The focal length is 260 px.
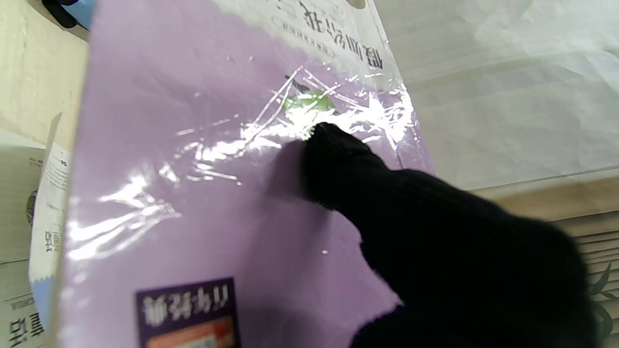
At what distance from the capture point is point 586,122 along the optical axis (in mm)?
474

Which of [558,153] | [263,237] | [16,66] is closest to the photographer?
[263,237]

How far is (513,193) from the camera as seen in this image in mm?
488

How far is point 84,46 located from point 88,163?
1.087ft

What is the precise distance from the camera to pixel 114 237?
0.208ft

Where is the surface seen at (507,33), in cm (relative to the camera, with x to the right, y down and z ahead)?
(42.1, -28.2, 52.5)

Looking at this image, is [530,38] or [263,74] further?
[530,38]

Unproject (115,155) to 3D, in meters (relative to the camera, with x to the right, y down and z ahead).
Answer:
(-0.048, -0.005, 0.069)

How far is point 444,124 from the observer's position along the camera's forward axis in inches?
20.50

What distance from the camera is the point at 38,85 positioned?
0.23 metres

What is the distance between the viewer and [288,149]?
0.345 ft

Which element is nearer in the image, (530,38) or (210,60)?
(210,60)

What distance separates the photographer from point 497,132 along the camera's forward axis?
49.9cm

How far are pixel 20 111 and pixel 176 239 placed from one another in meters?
0.24

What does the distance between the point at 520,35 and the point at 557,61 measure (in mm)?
84

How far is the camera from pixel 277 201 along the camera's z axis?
9.6cm

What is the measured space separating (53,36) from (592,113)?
0.81 m

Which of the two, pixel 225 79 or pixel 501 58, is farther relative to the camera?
pixel 501 58

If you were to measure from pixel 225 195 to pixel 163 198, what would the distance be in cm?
1.8

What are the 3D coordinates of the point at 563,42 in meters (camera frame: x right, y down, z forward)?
(0.520, -0.257, 0.507)

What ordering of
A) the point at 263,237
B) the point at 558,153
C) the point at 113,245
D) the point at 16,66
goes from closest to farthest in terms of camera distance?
the point at 113,245 → the point at 263,237 → the point at 16,66 → the point at 558,153

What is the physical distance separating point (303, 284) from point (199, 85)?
0.08 metres

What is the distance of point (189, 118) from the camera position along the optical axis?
85 mm
